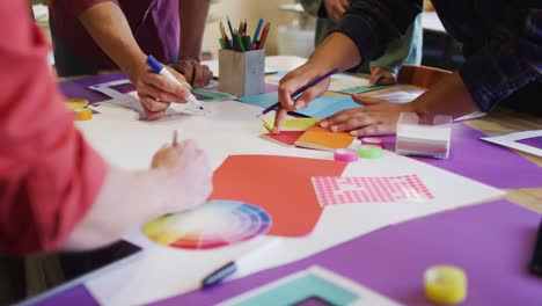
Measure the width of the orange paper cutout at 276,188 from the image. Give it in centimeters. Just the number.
15.3
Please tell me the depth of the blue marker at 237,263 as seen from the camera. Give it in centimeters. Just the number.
103.1
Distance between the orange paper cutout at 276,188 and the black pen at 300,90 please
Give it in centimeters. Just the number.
35.2
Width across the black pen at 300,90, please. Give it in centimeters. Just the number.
0.9
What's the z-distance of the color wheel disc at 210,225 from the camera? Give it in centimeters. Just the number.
110.7
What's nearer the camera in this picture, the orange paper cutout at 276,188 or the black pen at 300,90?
orange paper cutout
